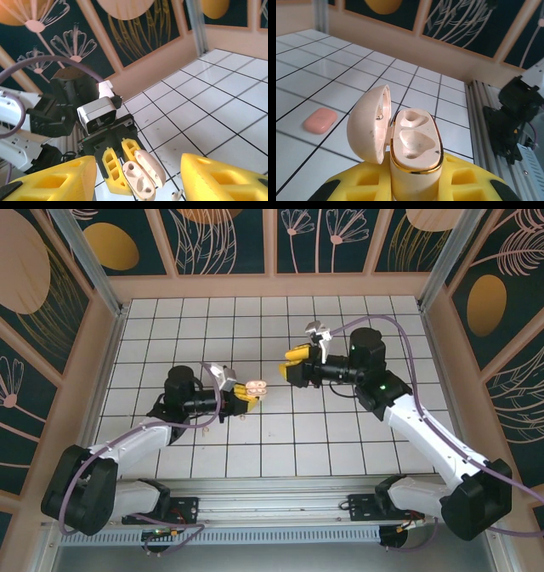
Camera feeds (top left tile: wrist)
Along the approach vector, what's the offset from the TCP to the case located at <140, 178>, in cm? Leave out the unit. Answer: 6.8
